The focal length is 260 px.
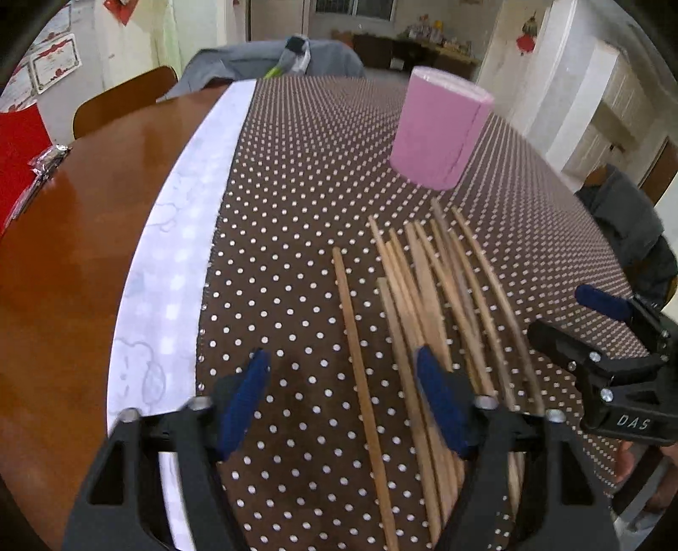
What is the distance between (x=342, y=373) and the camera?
14.4 centimetres

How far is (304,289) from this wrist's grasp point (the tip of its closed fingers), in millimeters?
55

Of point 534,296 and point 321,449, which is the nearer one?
point 321,449

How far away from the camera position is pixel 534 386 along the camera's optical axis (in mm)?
144

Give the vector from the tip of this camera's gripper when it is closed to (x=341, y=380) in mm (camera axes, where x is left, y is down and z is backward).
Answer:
(-1, 21, -11)

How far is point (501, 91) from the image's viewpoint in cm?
214.8

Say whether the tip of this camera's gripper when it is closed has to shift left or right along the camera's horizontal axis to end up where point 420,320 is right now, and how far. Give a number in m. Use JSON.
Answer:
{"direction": "right", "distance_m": 0.053}

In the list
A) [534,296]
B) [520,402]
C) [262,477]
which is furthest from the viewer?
[534,296]

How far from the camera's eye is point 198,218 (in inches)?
7.61

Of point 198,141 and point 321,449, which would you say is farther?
point 198,141

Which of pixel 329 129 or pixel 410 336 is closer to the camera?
pixel 410 336

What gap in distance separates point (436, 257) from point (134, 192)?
31.7cm

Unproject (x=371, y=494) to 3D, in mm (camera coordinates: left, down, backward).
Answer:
(-17, 116, -106)

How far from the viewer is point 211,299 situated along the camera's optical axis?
0.16 meters

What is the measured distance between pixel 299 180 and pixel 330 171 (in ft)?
0.11

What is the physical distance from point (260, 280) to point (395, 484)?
0.504ft

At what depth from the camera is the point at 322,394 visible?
13.6cm

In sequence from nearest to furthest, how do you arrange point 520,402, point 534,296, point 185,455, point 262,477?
point 185,455
point 262,477
point 520,402
point 534,296

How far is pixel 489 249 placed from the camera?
20.9 centimetres

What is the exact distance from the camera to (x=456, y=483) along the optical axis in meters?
0.11

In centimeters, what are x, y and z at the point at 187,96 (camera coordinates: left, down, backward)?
(33.7, -41.0, -38.3)

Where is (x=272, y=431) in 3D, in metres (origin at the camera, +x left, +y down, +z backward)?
(0.037, 0.081, -0.122)

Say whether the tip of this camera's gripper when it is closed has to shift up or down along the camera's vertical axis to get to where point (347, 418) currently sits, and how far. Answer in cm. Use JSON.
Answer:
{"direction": "down", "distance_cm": 4.0}

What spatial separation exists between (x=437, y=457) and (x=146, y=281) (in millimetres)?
233

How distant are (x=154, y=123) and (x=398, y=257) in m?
0.47

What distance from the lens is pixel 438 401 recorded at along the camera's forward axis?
84mm

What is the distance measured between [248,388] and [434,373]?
2.78 inches
